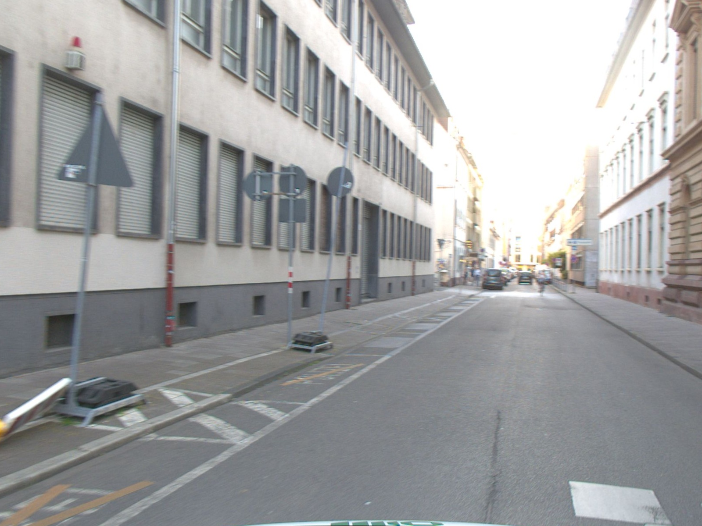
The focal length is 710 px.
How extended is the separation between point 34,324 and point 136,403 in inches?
94.4

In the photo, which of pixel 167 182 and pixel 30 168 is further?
pixel 167 182

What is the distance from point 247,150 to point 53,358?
7.49 metres

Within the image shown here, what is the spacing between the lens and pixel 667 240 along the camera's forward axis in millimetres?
28620

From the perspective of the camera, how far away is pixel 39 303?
9.14m

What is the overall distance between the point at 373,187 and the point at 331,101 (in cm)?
642

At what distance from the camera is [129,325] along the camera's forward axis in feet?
36.9

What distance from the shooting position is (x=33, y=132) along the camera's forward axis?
894 centimetres

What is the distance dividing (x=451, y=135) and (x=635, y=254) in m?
29.9

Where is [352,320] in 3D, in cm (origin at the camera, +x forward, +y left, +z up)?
(1985, -4, -154)

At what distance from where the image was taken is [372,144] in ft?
93.2

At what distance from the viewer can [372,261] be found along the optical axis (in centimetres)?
2978

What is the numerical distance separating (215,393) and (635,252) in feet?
109

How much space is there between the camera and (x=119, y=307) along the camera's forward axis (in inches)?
430

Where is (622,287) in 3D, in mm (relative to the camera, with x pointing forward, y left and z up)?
(41598, -15930, -1363)

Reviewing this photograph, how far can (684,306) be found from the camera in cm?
2381

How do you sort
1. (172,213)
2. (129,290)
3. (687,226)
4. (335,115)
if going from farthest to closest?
(687,226) → (335,115) → (172,213) → (129,290)

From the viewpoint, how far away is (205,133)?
13.7 metres

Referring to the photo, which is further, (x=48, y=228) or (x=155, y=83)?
(x=155, y=83)

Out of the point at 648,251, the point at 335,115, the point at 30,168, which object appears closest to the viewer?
the point at 30,168

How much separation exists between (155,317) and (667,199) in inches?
929

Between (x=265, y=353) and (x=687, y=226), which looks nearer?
(x=265, y=353)

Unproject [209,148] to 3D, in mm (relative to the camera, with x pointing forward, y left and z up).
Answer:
(13930, 2777, 2150)
